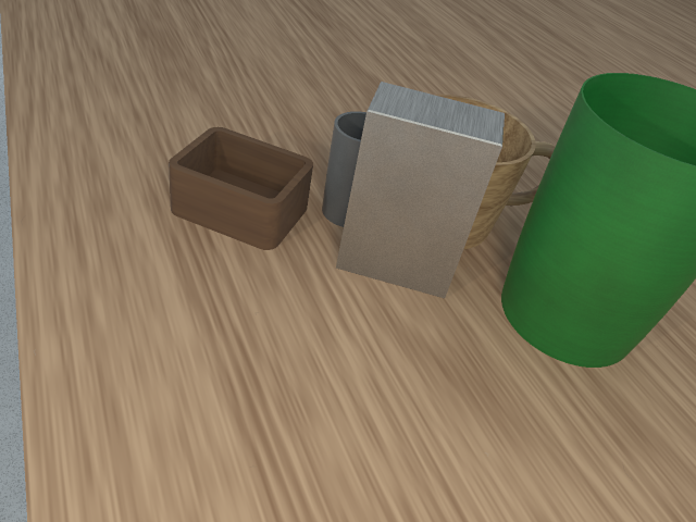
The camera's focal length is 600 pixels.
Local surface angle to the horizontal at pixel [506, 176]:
86 deg
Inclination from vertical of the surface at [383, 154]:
0 deg
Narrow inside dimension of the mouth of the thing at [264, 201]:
2 in
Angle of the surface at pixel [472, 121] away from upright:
90 deg
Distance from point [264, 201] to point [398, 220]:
3 in
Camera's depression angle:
41 deg
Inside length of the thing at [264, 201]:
3 in
